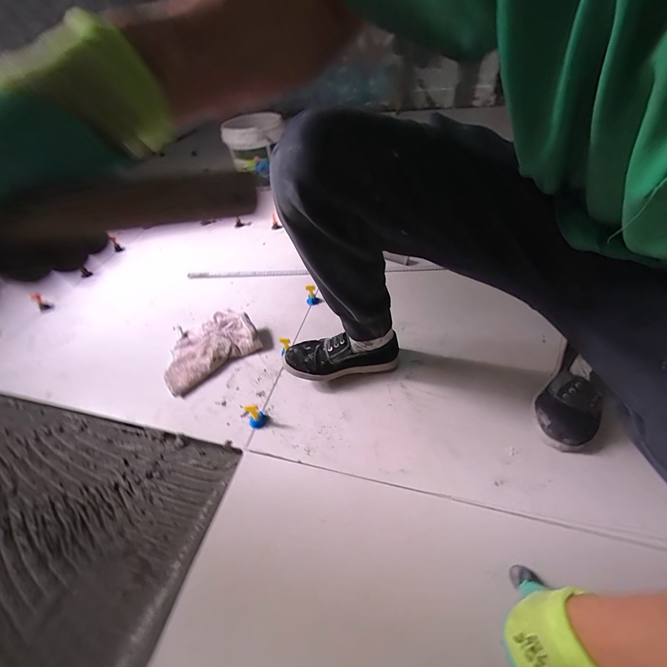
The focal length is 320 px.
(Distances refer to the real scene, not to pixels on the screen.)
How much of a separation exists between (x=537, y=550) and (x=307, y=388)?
443mm

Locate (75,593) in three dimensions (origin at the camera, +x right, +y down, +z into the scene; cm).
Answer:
(-36.8, 37.1, 45.2)

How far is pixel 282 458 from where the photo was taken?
0.561 m

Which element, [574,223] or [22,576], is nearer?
[574,223]

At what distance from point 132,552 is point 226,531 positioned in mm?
148

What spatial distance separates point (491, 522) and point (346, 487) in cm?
22.1

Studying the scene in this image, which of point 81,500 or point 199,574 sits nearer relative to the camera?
point 199,574

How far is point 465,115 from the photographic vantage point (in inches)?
73.70

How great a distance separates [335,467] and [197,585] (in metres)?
0.250

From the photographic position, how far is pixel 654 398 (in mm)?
295

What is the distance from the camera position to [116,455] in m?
0.597

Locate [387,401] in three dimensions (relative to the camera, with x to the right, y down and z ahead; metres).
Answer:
(0.105, 0.133, 0.619)

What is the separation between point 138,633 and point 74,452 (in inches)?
14.08

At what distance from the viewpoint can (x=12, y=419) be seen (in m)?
0.665

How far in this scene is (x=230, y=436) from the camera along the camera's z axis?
59.5 cm

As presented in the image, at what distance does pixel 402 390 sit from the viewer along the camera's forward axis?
63.3 cm

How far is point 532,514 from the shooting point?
1.544ft

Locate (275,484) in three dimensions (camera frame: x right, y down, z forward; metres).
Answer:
(-0.097, 0.253, 0.531)

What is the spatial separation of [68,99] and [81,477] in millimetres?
648

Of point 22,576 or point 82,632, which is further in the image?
point 22,576

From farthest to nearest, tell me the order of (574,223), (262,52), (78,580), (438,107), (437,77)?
(438,107) > (437,77) > (78,580) > (574,223) > (262,52)

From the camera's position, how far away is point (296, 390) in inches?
25.84

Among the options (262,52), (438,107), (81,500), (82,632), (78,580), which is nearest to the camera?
(262,52)
